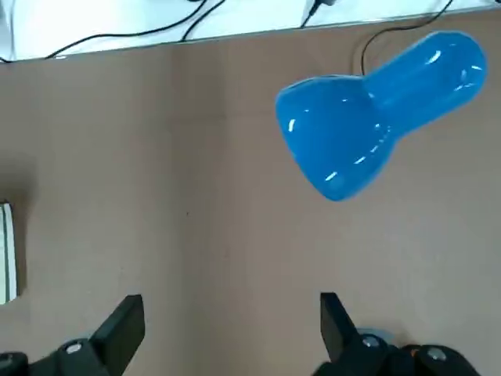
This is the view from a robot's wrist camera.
I need to know whether the blue lamp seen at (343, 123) is less than 27 cm from the hand's fingertips. Answer: Yes
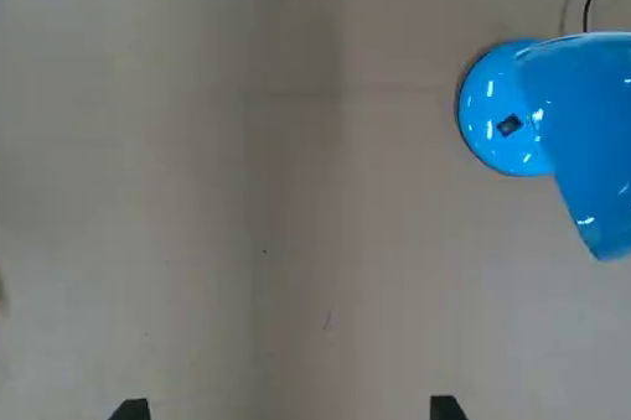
I need to know whether the blue lamp is less than 9 cm from the hand's fingertips. Answer: No
